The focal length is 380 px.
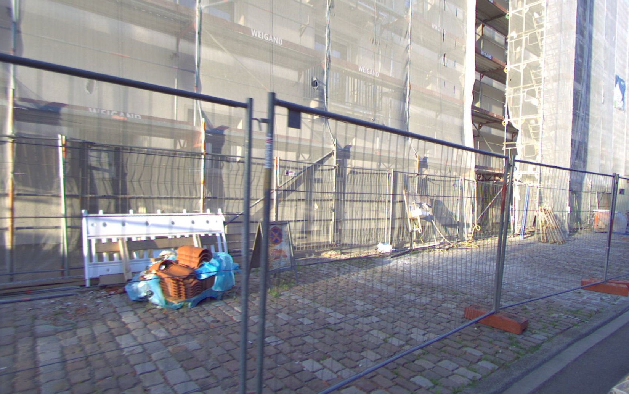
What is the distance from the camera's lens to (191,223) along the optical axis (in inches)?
251

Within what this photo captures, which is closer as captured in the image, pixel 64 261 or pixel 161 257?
pixel 161 257

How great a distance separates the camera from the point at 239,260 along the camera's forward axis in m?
7.15

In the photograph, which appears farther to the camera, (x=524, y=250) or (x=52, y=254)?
(x=524, y=250)

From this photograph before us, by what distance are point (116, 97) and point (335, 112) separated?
6577 millimetres

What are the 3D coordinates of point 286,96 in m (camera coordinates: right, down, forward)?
(-0.15, -0.50, 1.99)

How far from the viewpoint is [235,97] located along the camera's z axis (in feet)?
6.90

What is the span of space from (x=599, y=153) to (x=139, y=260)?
24.5 meters

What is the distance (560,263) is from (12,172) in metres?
11.0

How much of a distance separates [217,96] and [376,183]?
10.2m

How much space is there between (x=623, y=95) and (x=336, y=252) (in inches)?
1041

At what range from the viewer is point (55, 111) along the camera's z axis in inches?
215

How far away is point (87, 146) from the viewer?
7.63 meters

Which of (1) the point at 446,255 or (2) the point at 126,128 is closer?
(2) the point at 126,128

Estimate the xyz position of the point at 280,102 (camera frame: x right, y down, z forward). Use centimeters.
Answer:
(-18, -49, 206)

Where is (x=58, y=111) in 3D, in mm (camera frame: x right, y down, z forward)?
(-3641, -1170, 5466)

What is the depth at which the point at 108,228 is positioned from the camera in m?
5.64

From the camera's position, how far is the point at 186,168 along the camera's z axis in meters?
8.35

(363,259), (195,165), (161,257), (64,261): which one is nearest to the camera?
(161,257)

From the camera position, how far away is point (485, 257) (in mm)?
9093

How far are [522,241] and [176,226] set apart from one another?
1148 cm

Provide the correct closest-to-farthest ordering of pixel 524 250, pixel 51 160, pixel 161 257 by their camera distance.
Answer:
pixel 161 257 < pixel 51 160 < pixel 524 250

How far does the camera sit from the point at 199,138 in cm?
778
